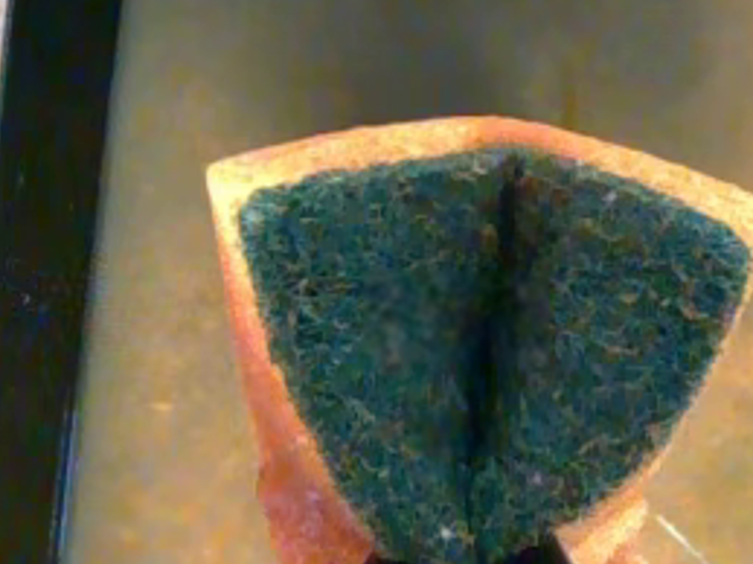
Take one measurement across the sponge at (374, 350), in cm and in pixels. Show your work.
Actual size ≈ 4.2 cm
Opposite edges: (224, 270), (636, 491)
Apparent size = √((636 − 224)² + (491 − 270)²) = 468 px
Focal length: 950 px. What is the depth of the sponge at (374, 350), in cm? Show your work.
Distance = focal length × actual size / apparent size = 950 × 4.2 / 468 = 8.5 cm
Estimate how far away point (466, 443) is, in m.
0.083
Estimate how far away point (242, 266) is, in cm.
8.3
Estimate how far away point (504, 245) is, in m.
0.087
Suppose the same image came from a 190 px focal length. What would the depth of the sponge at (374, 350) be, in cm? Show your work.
Distance = focal length × actual size / apparent size = 190 × 4.2 / 468 = 1.7 cm
